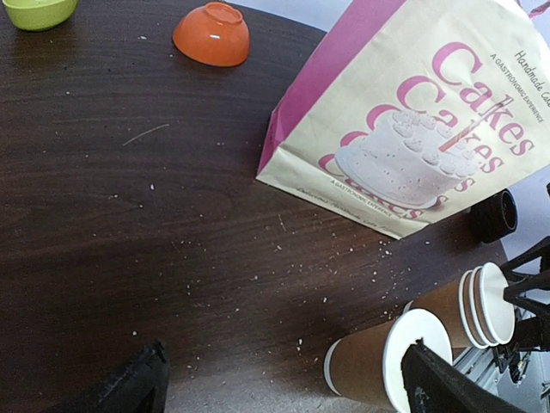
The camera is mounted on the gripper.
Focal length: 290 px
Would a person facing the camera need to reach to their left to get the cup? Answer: yes
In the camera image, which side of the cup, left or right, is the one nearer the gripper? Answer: left
